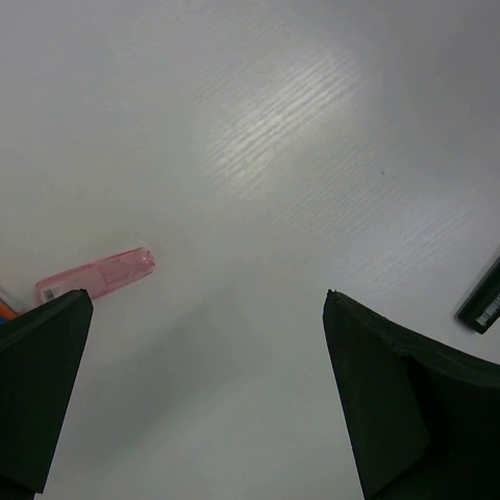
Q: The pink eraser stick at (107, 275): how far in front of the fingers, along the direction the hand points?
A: 3.5 inches.
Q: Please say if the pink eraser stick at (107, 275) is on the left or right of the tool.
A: Left.
